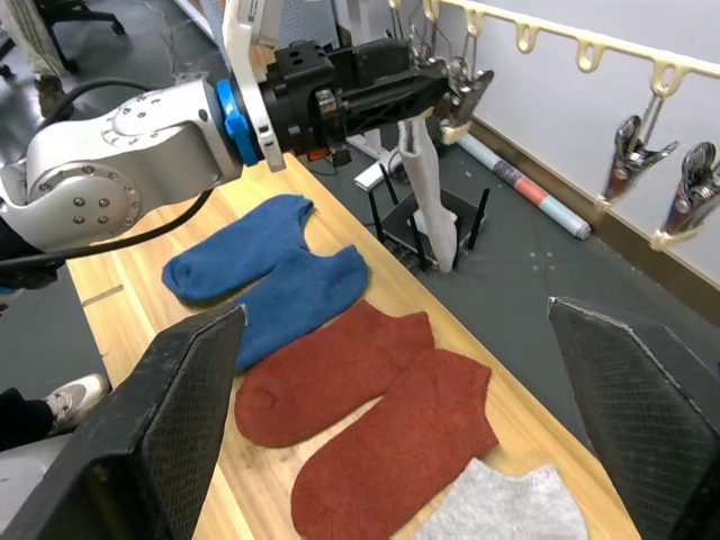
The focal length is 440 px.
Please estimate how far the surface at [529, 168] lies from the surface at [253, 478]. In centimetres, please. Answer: 118.5 cm
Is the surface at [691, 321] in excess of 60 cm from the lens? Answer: yep
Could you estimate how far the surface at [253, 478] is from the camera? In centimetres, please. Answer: 34.3 cm
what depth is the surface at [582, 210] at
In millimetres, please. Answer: 1186 mm
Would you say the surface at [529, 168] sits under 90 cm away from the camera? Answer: nope
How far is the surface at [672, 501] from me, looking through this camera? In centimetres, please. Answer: 6.5 cm
